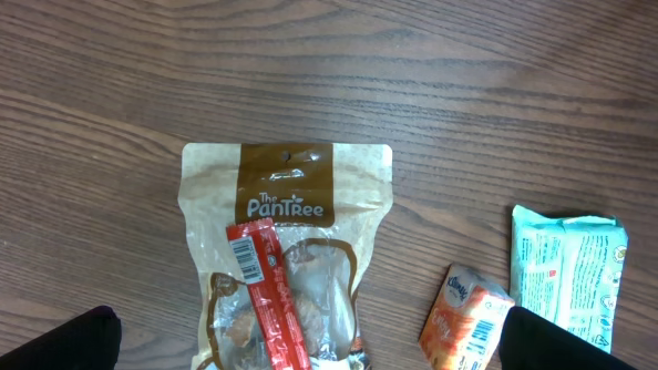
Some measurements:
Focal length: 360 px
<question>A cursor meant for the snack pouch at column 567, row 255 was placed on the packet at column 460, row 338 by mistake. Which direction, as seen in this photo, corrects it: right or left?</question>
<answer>Right.</answer>
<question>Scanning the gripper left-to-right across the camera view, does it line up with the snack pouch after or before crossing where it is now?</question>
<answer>After.</answer>
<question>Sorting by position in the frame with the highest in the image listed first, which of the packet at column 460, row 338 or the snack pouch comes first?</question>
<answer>The snack pouch.</answer>
